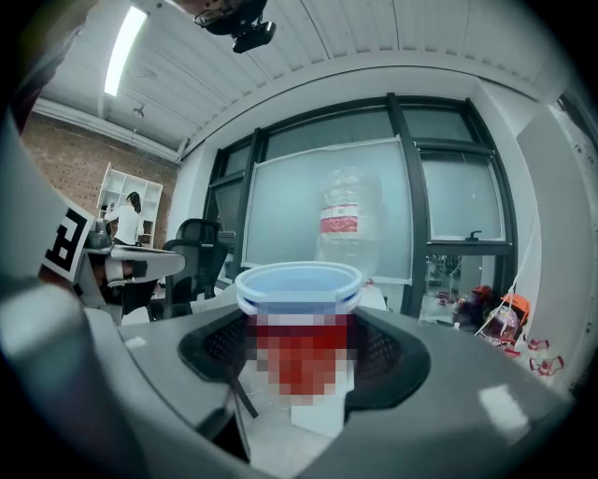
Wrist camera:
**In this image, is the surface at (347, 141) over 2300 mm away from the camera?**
no

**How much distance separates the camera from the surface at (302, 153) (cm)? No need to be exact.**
135 cm

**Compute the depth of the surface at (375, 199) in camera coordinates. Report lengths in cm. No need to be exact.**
46 cm

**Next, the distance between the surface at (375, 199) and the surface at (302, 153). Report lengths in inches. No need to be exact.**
46 in

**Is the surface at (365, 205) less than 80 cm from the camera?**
yes

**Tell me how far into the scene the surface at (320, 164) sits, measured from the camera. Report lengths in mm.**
1250 mm

